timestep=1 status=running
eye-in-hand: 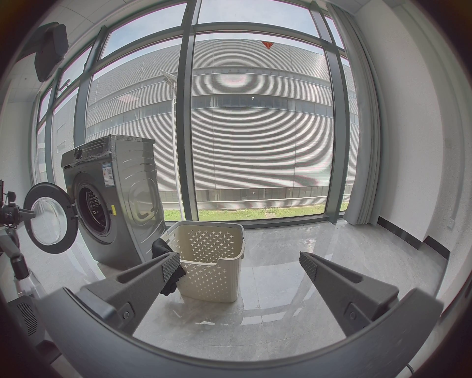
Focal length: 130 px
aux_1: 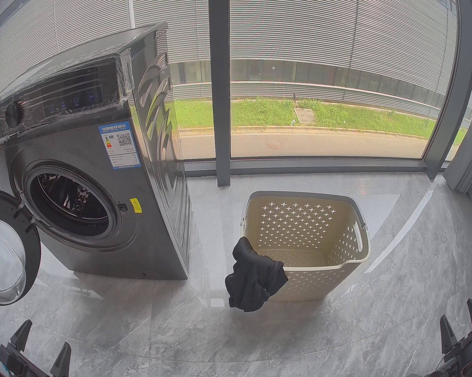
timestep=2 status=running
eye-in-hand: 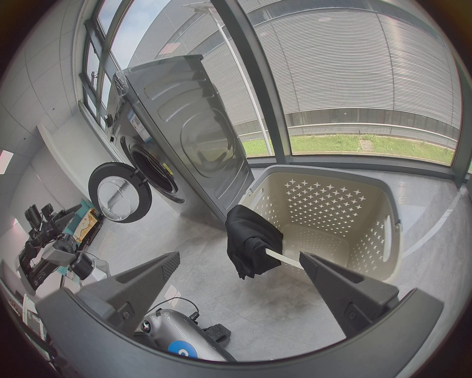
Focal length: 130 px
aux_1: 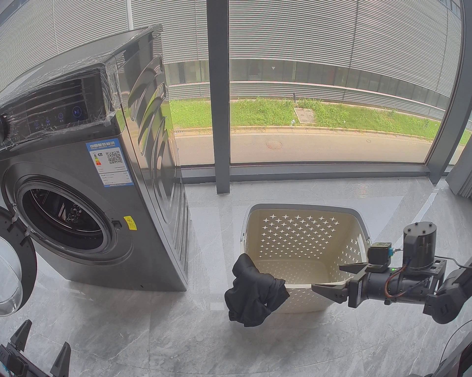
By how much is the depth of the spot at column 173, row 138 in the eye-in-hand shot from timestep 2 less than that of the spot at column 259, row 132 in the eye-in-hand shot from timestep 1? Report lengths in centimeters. 66.1 cm.
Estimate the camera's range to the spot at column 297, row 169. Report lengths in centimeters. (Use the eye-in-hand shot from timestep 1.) 114.4 cm.
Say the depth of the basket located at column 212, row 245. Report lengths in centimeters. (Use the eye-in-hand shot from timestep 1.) 69.0 cm.
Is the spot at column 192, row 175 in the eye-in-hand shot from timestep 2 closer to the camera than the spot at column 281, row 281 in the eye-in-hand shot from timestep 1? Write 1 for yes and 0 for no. 1
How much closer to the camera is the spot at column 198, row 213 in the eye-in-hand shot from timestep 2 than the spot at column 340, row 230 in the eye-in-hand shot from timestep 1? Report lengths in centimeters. 37.0 cm.
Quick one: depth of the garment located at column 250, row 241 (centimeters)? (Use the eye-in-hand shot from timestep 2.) 25.8 cm.
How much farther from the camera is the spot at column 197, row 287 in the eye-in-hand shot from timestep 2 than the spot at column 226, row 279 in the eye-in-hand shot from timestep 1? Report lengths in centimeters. 8.8 cm.
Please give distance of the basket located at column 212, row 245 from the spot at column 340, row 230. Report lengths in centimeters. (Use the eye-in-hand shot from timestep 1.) 124.3 cm.
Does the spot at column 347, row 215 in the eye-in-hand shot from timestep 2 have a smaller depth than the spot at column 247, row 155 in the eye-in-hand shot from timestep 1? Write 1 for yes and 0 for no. 1
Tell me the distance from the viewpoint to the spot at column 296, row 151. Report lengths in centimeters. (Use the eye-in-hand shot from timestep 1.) 109.6 cm.
